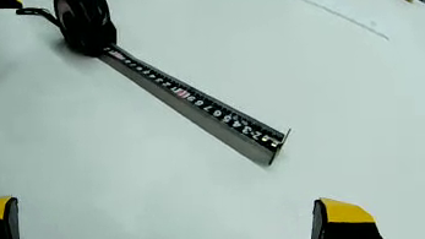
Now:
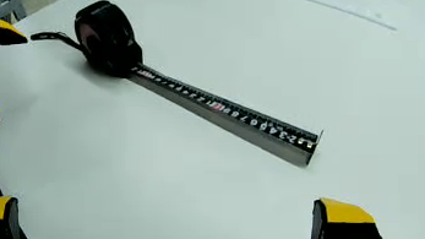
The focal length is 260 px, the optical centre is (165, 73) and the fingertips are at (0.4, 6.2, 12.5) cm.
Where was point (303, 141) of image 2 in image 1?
[267, 139]
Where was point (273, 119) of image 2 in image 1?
[239, 112]
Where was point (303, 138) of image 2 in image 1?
[269, 136]
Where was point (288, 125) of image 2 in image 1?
[254, 120]
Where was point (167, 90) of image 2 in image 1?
[135, 72]
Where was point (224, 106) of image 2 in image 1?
[189, 93]
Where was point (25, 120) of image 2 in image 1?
out of view
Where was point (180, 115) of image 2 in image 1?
[146, 100]
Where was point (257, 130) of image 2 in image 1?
[220, 122]
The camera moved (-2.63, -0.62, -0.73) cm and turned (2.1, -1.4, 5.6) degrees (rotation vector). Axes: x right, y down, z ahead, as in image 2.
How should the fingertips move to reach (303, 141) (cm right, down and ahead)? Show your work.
Same point in image 1: (267, 139)
Lens distortion: too large to triangulate
Estimated depth ≈ 19.6 cm
Right of the camera ≈ 11.8 cm
Down from the camera ≈ 5.8 cm
From the fingertips = (right, down, depth) − fingertips = (11.8, 5.8, 19.6) − (0.4, 6.2, 12.5) = (11.4, -0.4, 7.1) cm
Between the fingers? no
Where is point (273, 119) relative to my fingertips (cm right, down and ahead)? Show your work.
Same point in image 1: (239, 112)
Lens distortion: too large to triangulate
Estimated depth ≈ 22.2 cm
Right of the camera ≈ 9.9 cm
Down from the camera ≈ 4.2 cm
From the fingertips = (right, down, depth) − fingertips = (9.9, 4.2, 22.2) − (0.4, 6.2, 12.5) = (9.5, -2.0, 9.7) cm
Between the fingers? no
